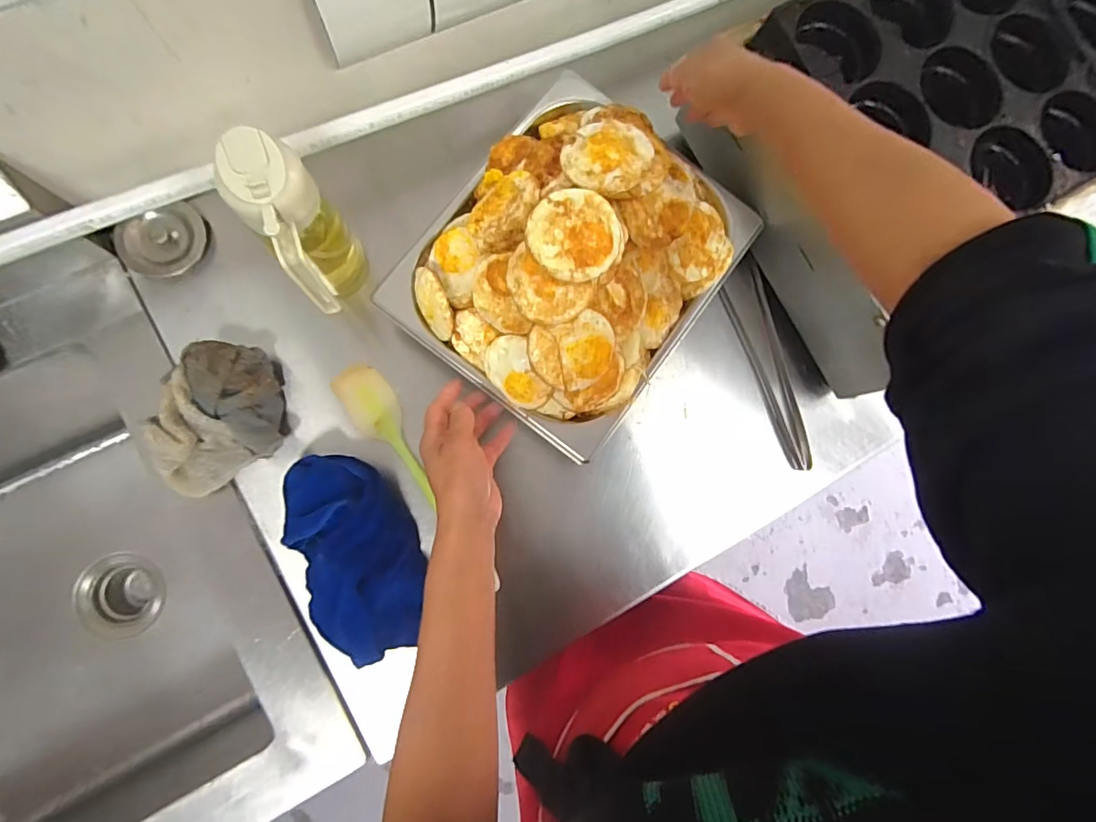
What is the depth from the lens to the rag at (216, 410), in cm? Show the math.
Opposite edges: (205, 340), (205, 497)
Real size across the line of sight ≈ 14.8 cm
Size in the image = 497 - 340 = 157 px
Focal length ≈ 500 px
Distance from the camera = focal length * real size / size in the image = 500 * 14.8 / 157 = 47.1 cm
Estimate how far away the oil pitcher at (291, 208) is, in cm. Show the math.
Opposite edges: (222, 134), (358, 293)
Real size across the line of sight ≈ 18.5 cm
Size in the image = sqrt((358 - 222)^2 + (293 - 134)^2) = 209 px
Distance from the camera = focal length * real size / size in the image = 500 * 18.5 / 209 = 44.3 cm
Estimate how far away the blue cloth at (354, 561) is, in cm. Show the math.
Opposite edges: (305, 455), (381, 660)
Real size across the line of sight ≈ 20.4 cm
Size in the image = sqrt((381 - 305)^2 + (660 - 455)^2) = 219 px
Distance from the camera = focal length * real size / size in the image = 500 * 20.4 / 219 = 46.6 cm
